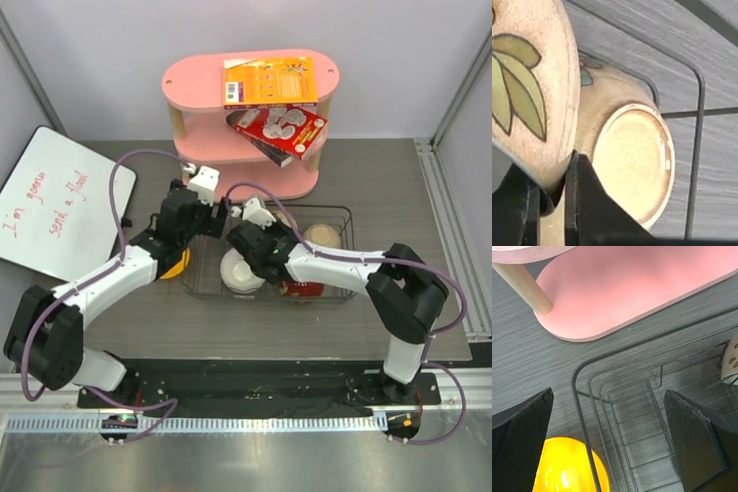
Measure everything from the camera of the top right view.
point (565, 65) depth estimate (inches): 4.7
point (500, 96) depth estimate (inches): 3.9
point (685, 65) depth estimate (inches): 15.8
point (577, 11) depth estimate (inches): 12.2
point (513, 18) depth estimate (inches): 4.2
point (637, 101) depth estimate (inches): 8.9
